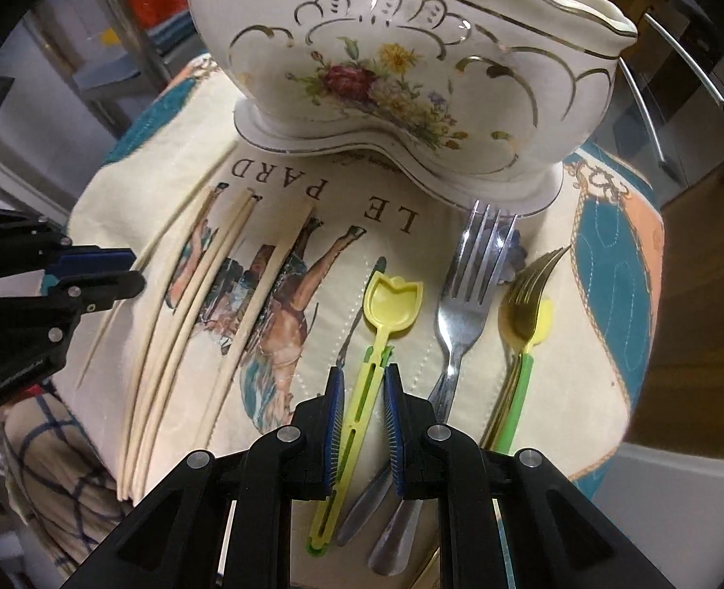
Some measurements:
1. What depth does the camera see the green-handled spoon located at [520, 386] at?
11.8 cm
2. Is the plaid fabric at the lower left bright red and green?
No, it's beige with dark lines
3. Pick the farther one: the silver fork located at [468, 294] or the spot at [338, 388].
the silver fork located at [468, 294]
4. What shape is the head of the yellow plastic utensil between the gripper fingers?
Like a tulip
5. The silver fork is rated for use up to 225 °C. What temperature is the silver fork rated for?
Up to 225 °C
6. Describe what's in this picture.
A gripper reaches over a printed cloth surface holding wooden sticks, forks and plastic utensils, with a flowered ceramic pot behind them.
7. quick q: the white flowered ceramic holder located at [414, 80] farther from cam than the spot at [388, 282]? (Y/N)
N
